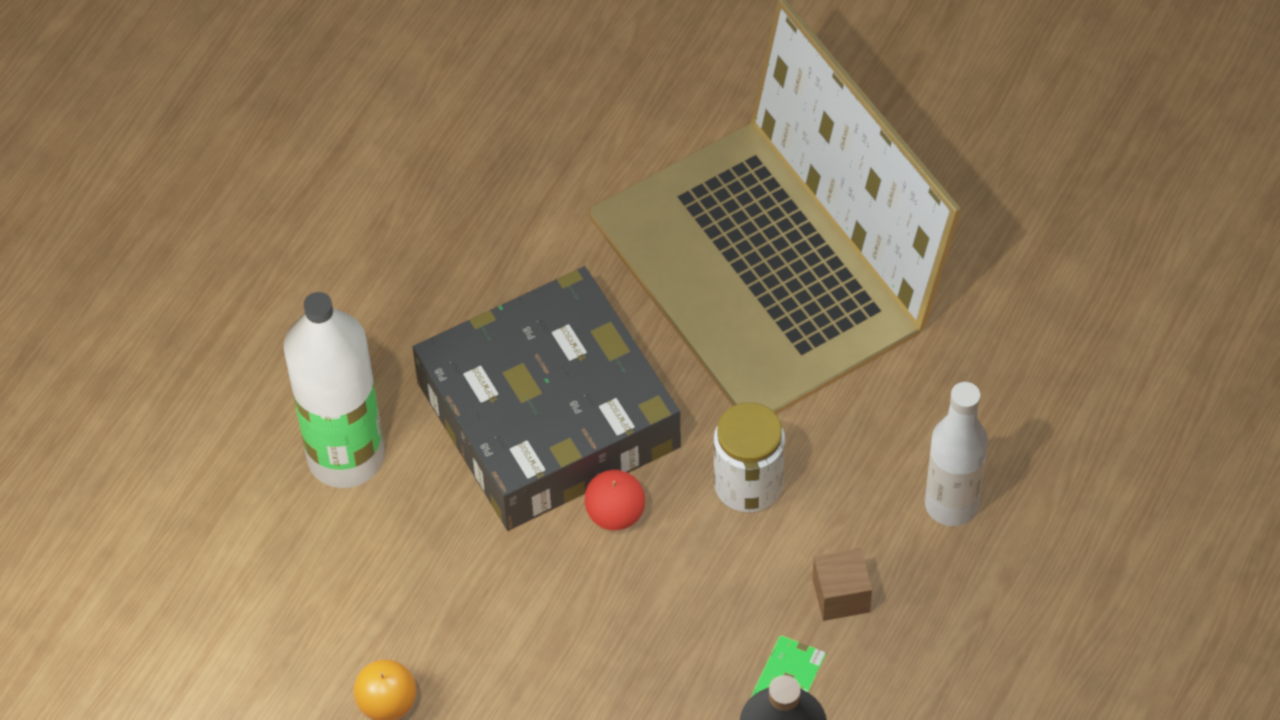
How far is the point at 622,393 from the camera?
366.3 centimetres

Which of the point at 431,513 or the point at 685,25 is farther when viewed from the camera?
the point at 685,25

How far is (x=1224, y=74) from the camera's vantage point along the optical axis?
3.981 meters

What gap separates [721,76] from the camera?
399.3 cm

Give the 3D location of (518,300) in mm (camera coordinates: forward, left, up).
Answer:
(3731, 137, 67)

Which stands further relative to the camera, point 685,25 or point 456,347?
point 685,25

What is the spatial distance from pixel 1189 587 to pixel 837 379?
46.3 centimetres

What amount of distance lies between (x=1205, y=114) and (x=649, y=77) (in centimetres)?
66.8

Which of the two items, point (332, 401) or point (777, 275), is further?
point (777, 275)

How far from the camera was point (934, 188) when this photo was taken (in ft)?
11.919

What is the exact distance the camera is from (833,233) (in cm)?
385.5

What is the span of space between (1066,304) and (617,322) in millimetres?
527

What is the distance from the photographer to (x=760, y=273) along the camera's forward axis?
3.826m

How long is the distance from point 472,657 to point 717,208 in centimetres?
64.0

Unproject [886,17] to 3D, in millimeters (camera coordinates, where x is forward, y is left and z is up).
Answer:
(4036, -301, 418)

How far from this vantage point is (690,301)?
12.494 feet

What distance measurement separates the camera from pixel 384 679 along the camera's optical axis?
3.503 m
